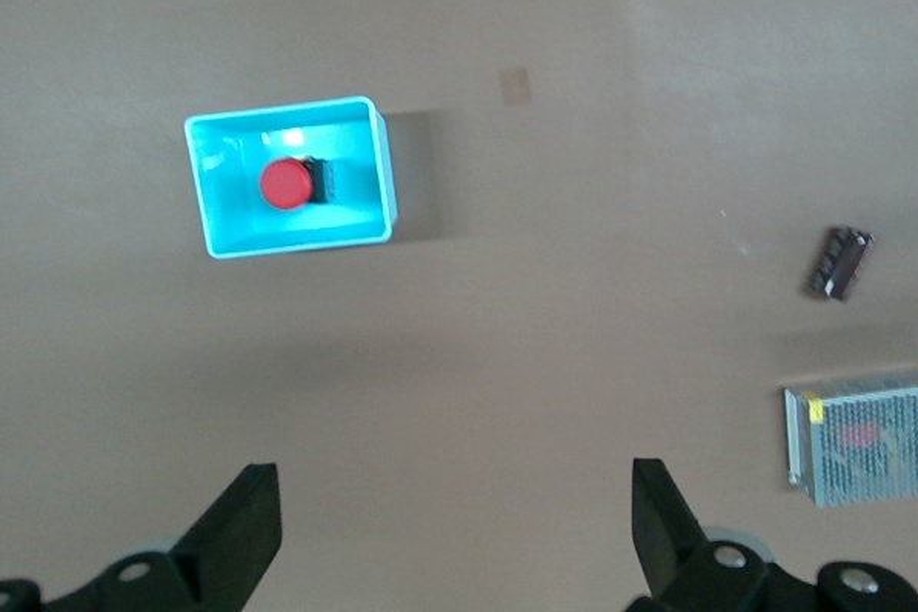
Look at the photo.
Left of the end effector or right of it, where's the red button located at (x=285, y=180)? Left
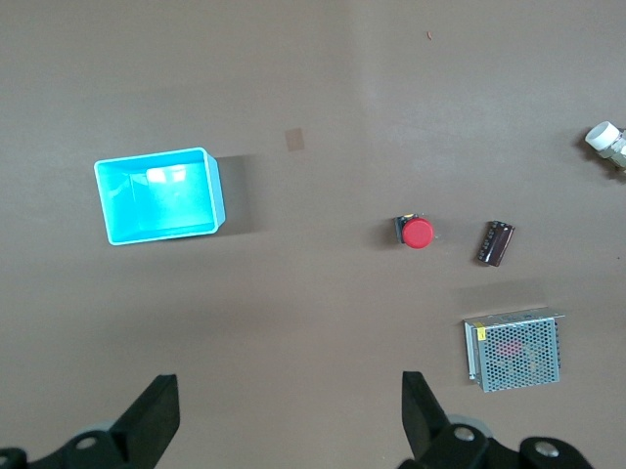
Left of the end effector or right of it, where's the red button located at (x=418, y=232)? Right
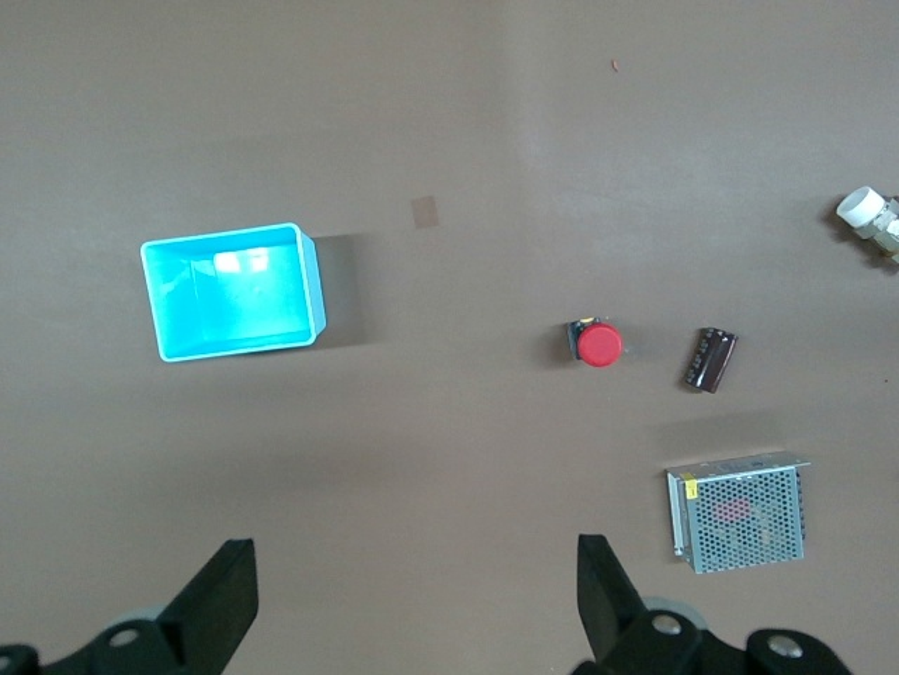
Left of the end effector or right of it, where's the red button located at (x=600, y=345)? Right
